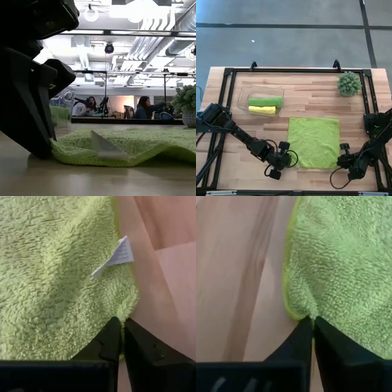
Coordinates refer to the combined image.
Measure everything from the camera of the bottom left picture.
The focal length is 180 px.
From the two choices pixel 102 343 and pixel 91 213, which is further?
pixel 91 213

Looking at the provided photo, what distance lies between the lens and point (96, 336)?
0.253ft

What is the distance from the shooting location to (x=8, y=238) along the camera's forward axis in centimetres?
13.1

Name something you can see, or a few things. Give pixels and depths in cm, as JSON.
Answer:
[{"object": "small white tag", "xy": [115, 256], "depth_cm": 12.1}]

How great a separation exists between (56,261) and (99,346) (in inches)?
2.83

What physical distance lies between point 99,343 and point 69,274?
6.2cm

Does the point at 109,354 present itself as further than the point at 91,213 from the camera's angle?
No

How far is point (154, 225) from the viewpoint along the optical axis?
0.13 meters

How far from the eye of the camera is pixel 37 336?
0.11 metres

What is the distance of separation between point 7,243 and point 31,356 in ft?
0.27

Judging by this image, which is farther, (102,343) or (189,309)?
(189,309)

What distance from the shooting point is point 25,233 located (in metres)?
0.13

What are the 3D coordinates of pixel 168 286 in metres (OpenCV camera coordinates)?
(0.047, -0.005, 0.116)

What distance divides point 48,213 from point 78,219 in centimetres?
2.5

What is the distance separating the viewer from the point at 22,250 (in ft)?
0.42

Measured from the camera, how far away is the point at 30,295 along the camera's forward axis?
11.5cm

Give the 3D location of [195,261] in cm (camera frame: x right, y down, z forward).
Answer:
(6.9, -2.3, 12.0)

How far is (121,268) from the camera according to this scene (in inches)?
4.71
